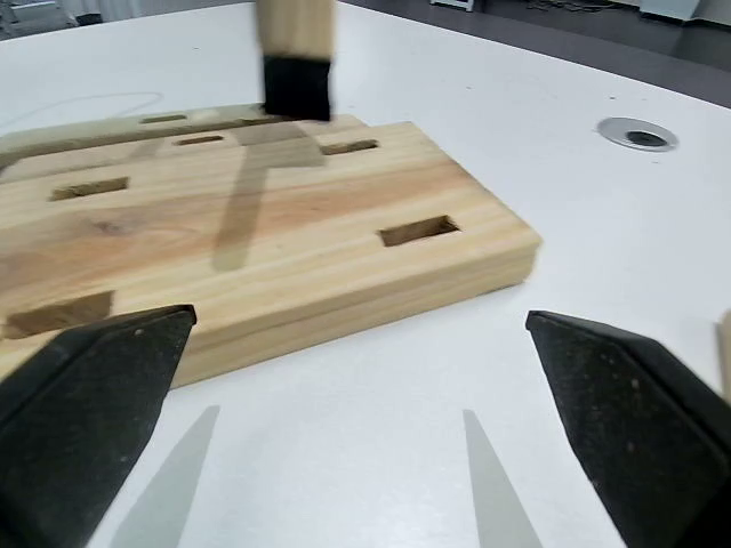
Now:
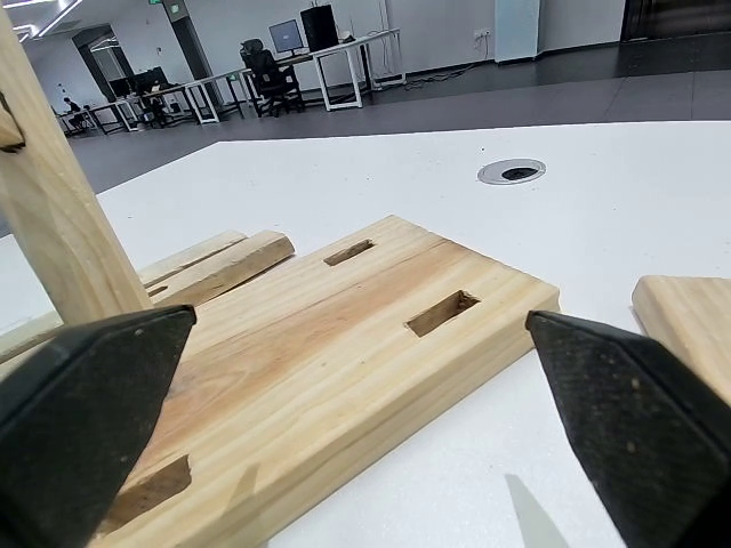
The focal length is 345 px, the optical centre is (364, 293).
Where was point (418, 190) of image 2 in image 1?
[522, 119]
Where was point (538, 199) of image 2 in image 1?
[659, 175]
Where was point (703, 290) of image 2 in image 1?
out of view
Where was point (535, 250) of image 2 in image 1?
[637, 230]
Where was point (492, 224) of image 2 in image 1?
[597, 185]
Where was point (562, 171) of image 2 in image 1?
[695, 155]
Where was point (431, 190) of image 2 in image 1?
[536, 124]
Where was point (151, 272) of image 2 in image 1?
[209, 112]
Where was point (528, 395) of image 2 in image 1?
hidden
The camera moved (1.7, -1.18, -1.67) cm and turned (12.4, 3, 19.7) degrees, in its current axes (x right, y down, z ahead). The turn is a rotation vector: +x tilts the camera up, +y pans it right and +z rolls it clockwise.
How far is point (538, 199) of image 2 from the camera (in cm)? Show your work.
In image 1: (659, 175)
Lens distortion: small
Corrected for the turn = (659, 175) rotated by (-12.4, -3, -19.7) degrees = (572, 177)
Shift in x = 572 − 538 = 34 px
Pixels from centre = 572 − 364 = 208 px
Depth = (focal length × move right − pixels from centre × move ahead) ÷ shift = (345 × 1.7 − 208 × (-1.67)) ÷ 34 = (586.5 − (-347.36)) ÷ 34 = 933.86 ÷ 34 = 27.5 cm
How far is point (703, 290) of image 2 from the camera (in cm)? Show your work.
In image 1: out of view, so can't triangulate
Depth ≈ 14.6 cm
